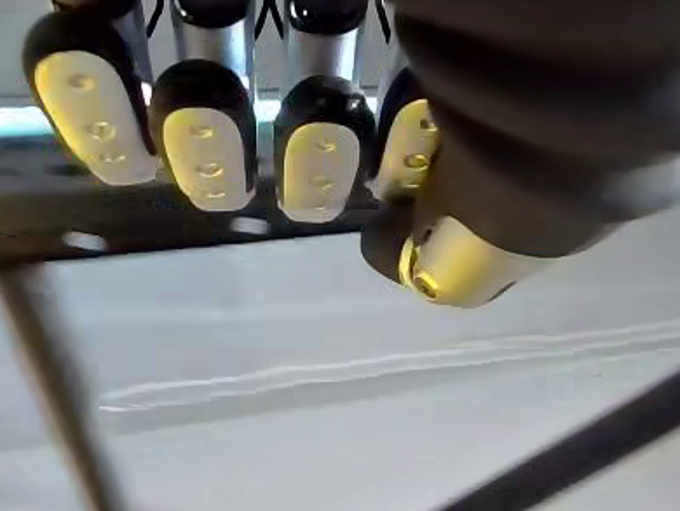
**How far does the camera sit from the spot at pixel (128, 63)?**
Around 8.8 centimetres.

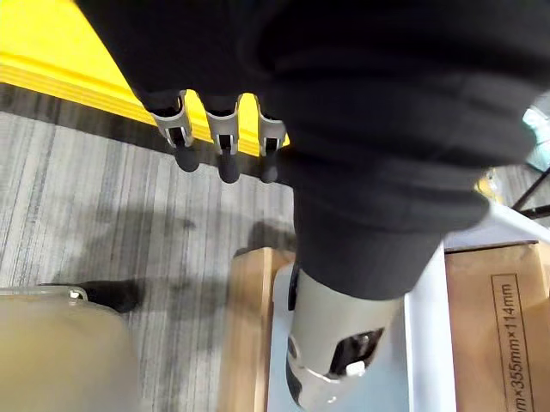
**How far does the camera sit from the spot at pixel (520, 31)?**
Around 3.8 centimetres.

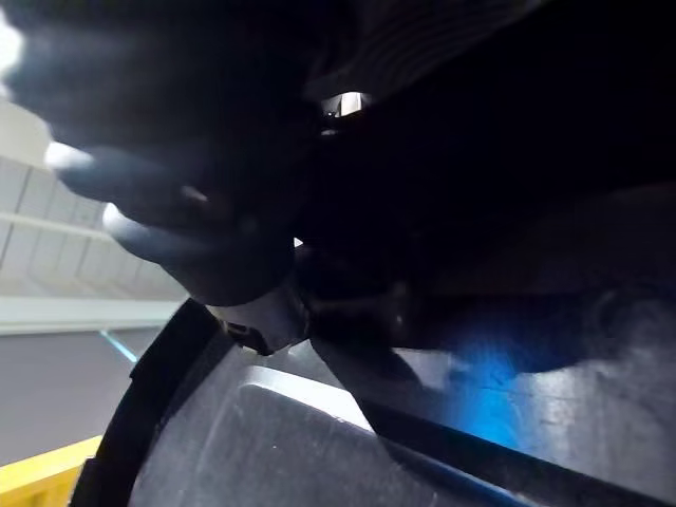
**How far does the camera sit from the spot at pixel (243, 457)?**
Around 12.2 centimetres.

